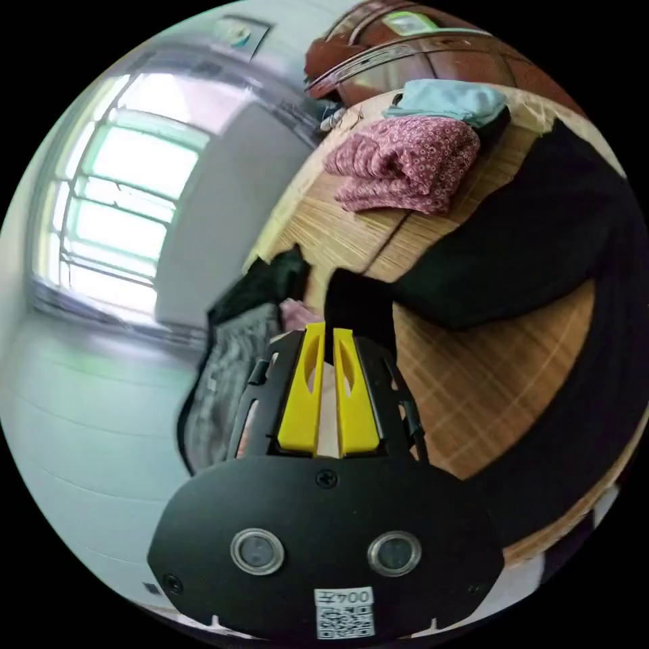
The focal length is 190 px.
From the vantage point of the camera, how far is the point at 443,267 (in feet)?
1.063

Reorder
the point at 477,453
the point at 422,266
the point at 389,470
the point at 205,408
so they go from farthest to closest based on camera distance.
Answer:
the point at 205,408 → the point at 422,266 → the point at 477,453 → the point at 389,470

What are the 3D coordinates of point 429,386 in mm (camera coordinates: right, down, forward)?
(194, 105, 320)

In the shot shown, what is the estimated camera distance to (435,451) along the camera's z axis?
0.280 metres

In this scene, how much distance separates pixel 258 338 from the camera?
51.9cm

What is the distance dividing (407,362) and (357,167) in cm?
44.5

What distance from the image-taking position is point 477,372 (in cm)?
26.3

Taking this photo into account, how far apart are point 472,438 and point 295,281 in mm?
660

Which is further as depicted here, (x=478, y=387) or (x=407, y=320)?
(x=407, y=320)

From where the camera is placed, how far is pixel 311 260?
670mm

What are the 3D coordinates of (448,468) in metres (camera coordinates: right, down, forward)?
(0.222, 0.251, 0.250)

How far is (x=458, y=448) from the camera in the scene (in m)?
0.251

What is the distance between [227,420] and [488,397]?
1.949ft

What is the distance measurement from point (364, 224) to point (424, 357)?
1.354 ft

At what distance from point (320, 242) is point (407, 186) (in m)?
0.406

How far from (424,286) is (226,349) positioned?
1.893 feet

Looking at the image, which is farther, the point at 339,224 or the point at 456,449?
the point at 339,224

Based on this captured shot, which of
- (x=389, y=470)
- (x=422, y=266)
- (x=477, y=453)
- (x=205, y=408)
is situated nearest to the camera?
(x=389, y=470)

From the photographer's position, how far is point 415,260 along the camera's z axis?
1.261 feet

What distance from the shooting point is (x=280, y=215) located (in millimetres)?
1028

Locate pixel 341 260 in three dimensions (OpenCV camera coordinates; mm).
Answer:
(44, -211, 551)

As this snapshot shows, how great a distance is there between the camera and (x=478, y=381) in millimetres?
258

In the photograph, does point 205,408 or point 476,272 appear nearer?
point 476,272
